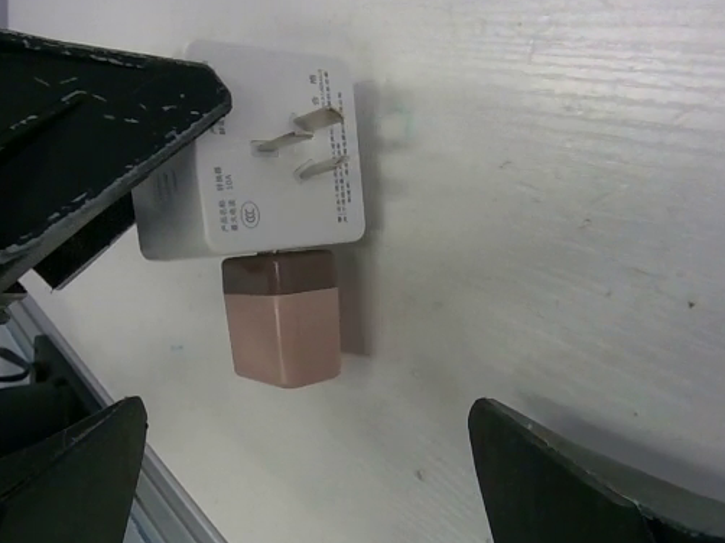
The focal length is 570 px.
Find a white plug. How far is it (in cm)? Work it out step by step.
Position in the image: (266, 184)
Edge pixels: (237, 46), (252, 251)
Size in pixels = √((252 - 237)² + (251 - 46)²) = 206 px
Real size ≈ 5.7 cm
Distance = focal length × real size / size in pixels = 570 × 5.7 / 206 = 15.8 cm
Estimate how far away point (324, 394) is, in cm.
23.4
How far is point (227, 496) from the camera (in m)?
0.305
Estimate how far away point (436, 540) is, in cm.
19.5
